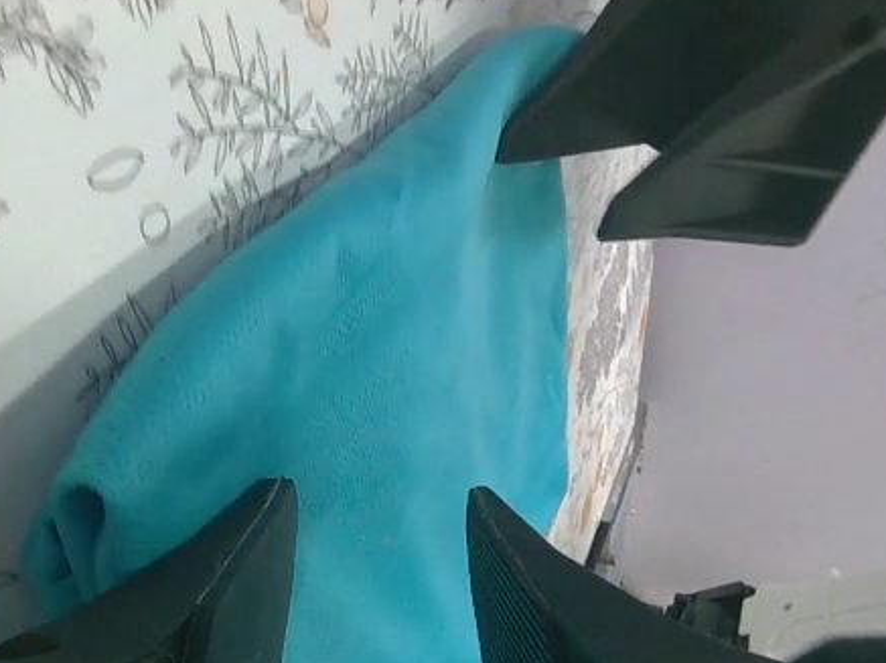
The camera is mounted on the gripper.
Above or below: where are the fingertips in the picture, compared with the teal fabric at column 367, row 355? Below.
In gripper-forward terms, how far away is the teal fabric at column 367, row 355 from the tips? 3.7cm.
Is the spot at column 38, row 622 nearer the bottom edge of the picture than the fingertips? Yes.
